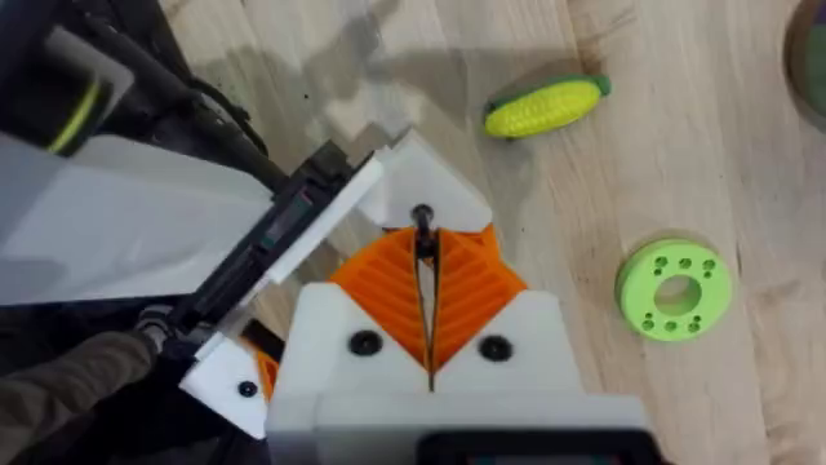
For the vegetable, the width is 3.2 cm.
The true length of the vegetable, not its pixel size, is 9.4 cm.
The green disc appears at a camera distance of 40.8 cm.
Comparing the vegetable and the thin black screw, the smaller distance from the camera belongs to the thin black screw.
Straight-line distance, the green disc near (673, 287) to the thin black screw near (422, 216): 30.4 cm.
